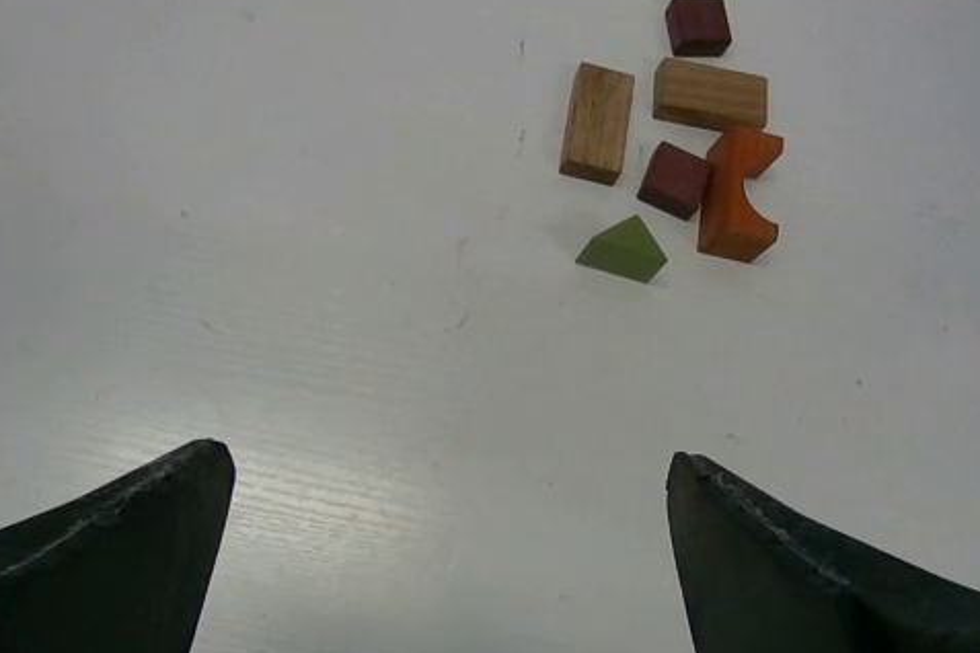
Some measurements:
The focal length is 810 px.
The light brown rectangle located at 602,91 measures 3.2cm across.
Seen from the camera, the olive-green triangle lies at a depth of 37.7cm.
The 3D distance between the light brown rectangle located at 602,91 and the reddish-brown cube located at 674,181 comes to 6.0cm.
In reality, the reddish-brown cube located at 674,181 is 3.0cm wide.
